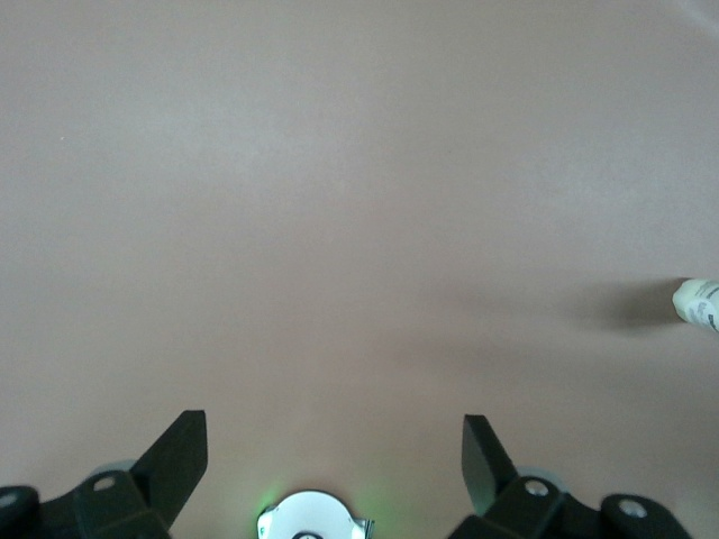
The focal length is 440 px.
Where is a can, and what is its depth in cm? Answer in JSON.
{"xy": [699, 303], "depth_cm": 63.5}
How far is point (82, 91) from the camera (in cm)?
66.3
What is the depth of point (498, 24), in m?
0.641
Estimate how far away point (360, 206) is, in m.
0.684
